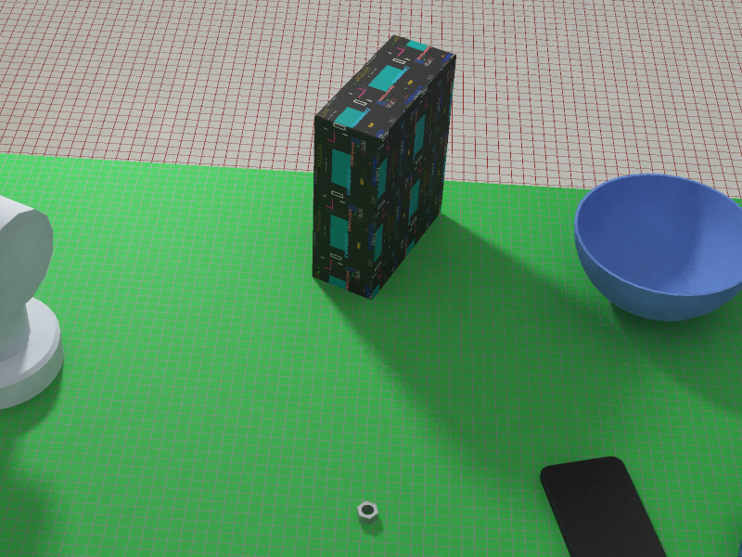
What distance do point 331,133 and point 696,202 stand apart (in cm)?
39.8

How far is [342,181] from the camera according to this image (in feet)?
4.01

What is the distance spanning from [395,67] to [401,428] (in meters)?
0.34

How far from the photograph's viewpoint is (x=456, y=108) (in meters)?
2.78

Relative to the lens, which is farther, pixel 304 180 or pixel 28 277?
pixel 304 180

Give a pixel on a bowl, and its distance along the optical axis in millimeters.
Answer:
[660, 245], 1363 millimeters

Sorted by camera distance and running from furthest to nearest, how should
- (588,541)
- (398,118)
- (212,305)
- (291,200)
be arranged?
(291,200)
(212,305)
(398,118)
(588,541)

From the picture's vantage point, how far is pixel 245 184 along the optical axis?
1427 millimetres

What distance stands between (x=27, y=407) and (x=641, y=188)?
0.64m

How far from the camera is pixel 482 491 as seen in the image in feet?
3.73

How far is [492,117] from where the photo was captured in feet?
9.07

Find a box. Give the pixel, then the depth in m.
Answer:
(380,164), 1.191 m

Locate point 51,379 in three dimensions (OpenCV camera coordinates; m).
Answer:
(-0.287, 0.091, 1.202)

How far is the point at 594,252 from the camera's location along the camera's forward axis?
1.34 meters

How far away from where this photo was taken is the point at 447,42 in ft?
9.73

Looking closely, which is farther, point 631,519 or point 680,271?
point 680,271

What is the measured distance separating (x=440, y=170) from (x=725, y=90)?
1.70 m

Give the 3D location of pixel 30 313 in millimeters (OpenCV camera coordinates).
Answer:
(-312, 32, 1223)

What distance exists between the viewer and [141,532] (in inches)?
43.03
